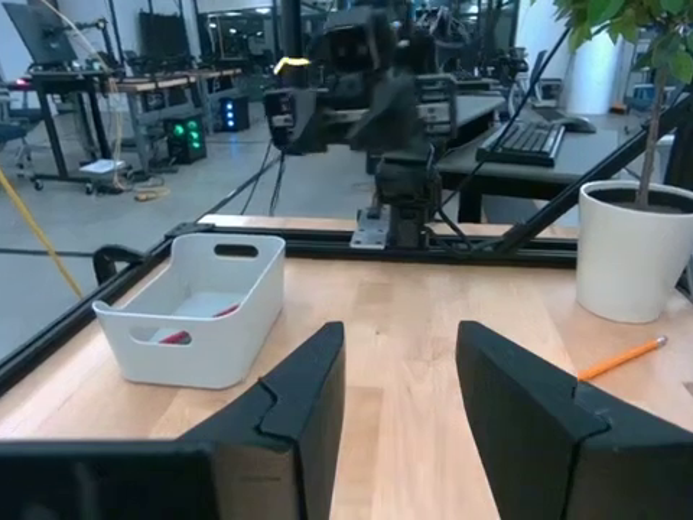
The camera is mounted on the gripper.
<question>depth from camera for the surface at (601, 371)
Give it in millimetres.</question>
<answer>455 mm from the camera.</answer>
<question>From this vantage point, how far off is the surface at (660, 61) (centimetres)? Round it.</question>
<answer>The camera is 42 cm from the surface at (660, 61).</answer>
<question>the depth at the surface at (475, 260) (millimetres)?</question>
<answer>I'd say 687 mm.</answer>
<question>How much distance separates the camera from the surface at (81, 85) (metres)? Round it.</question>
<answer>It's about 4.11 m away.</answer>
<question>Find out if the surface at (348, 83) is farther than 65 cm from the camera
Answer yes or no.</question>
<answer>no</answer>
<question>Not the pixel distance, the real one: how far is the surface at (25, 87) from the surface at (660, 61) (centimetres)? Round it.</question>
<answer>roughly 491 cm</answer>
